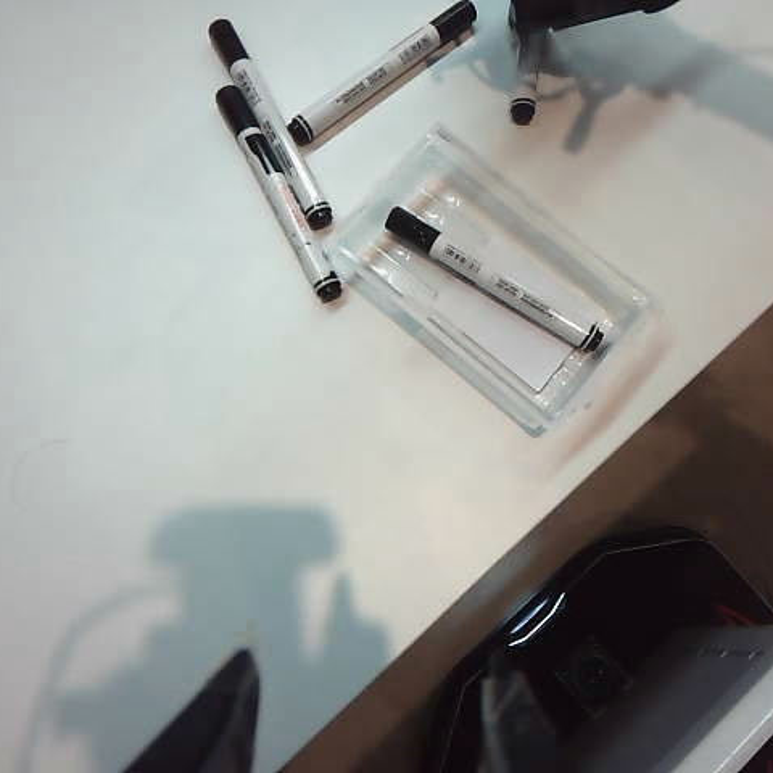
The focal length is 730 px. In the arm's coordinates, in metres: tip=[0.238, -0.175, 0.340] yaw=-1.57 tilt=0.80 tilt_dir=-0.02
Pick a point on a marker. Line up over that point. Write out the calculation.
Marker: at (231, 103)
Going straight down, the gripper lands at: (405, 624)
Gap right in the picture ≈ -0.114 m
Gap up in the picture ≈ 0.296 m
Picture right, in the arm's axes = (cos(yaw), sin(yaw)) = (cos(-1.57), sin(-1.57)) = (0.001, -1.000)
Picture up, in the arm's axes = (-sin(yaw), cos(yaw)) = (1.000, 0.001)
Move = gap right × picture right + gap up × picture up = -0.114 × (0.001, -1.000) + 0.296 × (1.000, 0.001) = (0.296, 0.114) m
Goal = tip + move = (0.238, -0.175) + (0.296, 0.114) = (0.534, -0.061) m
Distance to move = √(0.296² + 0.114²) = 0.317 m
Lined up before the move (within 0.02 m)? 0.317 ≥ 0.02, so no
